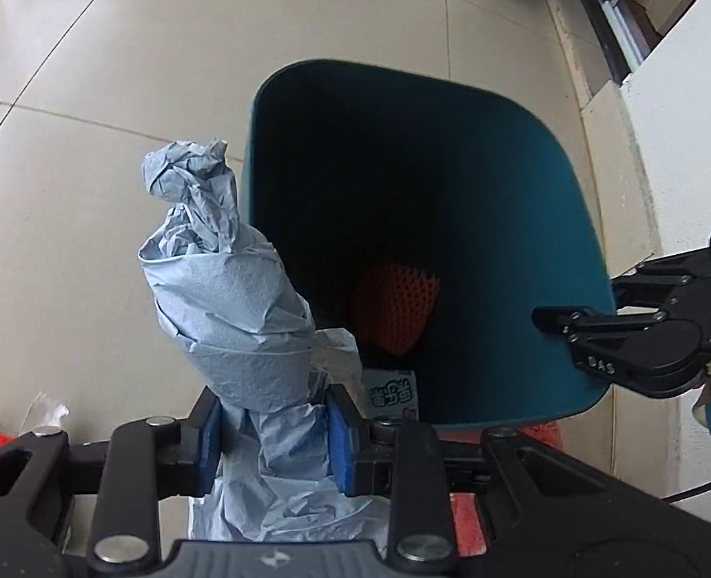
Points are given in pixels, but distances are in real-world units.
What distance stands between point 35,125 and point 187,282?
568mm

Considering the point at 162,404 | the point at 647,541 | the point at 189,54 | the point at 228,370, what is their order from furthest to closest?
the point at 189,54 → the point at 162,404 → the point at 228,370 → the point at 647,541

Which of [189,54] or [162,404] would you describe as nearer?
[162,404]

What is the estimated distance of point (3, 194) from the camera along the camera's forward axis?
46.3 centimetres

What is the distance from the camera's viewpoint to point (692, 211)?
58.2cm

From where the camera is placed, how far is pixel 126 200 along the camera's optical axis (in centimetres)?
51.4

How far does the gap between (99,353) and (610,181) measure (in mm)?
775

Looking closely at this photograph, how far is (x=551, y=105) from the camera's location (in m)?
0.856

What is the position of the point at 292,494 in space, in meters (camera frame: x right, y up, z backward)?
(-0.014, -0.051, -0.119)

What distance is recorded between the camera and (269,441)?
0.119 m

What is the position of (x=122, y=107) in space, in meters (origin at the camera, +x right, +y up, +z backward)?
(-0.283, 0.226, -0.559)

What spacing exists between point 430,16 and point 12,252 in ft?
2.627

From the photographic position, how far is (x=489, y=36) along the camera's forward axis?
888 millimetres

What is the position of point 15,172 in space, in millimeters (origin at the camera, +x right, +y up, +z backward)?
(-382, 132, -477)

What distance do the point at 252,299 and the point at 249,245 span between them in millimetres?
12

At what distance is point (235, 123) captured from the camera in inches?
23.78

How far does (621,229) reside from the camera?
2.361ft

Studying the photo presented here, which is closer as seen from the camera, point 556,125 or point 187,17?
point 187,17

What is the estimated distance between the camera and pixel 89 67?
56.7 centimetres

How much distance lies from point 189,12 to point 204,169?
0.716 m

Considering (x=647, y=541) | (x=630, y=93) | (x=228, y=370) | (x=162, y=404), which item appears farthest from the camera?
(x=630, y=93)

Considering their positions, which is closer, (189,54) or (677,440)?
(677,440)

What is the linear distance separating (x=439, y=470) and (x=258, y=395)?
1.95 inches
